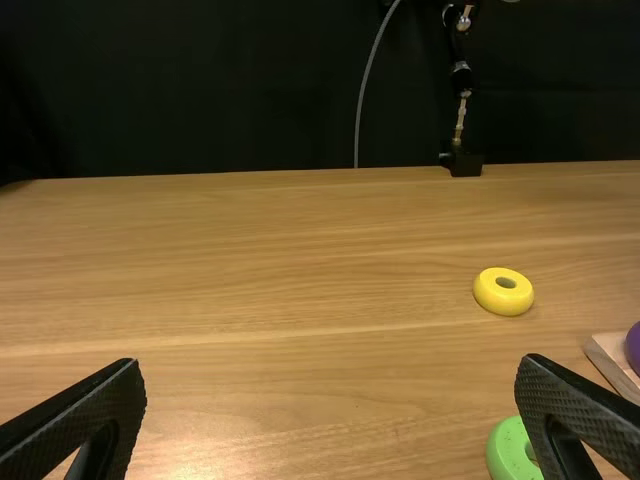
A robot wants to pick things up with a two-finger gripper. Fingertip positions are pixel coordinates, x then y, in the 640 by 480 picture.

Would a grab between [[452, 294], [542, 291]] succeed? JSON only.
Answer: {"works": true}

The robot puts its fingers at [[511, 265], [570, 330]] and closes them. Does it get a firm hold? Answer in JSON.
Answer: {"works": false, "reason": "misses"}

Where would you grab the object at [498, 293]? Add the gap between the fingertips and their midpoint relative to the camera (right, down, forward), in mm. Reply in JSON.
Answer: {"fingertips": [[460, 285], [545, 311]], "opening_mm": 70, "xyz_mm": [154, 52, 339]}

